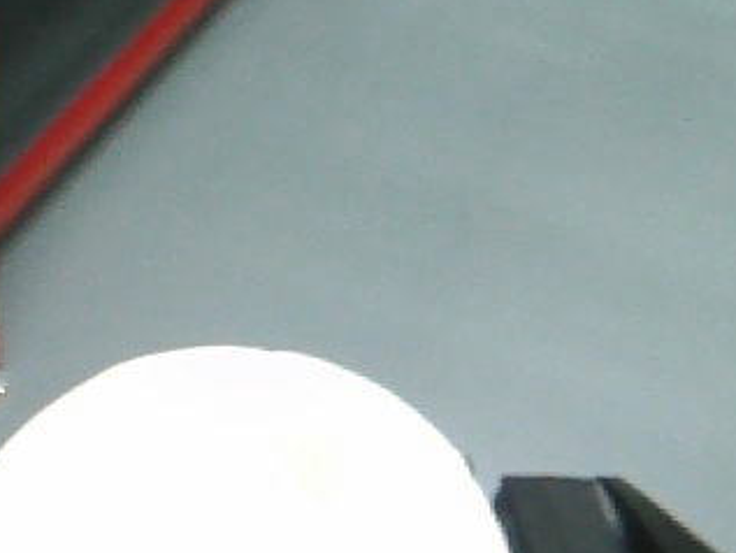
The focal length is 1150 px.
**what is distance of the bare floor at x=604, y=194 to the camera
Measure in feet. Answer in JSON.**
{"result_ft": 6.4}

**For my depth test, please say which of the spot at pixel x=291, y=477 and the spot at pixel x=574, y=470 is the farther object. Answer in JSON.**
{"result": "spot at pixel x=574, y=470"}

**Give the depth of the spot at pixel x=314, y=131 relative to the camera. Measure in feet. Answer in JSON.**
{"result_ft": 6.3}

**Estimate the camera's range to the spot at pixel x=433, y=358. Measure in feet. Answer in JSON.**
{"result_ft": 5.4}

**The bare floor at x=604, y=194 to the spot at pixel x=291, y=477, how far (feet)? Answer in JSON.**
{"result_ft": 6.1}

